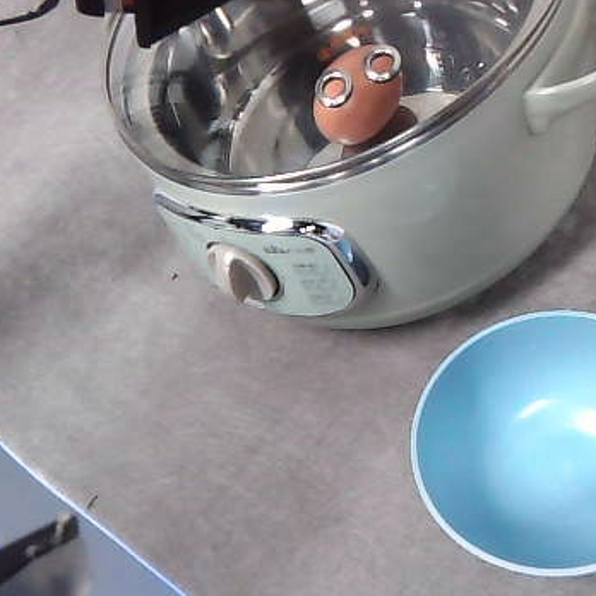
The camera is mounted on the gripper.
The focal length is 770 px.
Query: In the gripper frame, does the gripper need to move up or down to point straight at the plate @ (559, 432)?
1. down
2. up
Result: 1
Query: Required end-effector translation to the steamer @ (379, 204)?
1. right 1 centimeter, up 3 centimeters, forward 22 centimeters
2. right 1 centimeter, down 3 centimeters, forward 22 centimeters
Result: 1
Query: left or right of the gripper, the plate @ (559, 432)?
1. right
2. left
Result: 1
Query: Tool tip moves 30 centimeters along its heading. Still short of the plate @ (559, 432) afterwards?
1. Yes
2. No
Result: 2
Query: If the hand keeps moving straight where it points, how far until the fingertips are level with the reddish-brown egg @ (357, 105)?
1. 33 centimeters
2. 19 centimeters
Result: 1
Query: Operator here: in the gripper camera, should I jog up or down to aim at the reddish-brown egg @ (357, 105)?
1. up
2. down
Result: 1
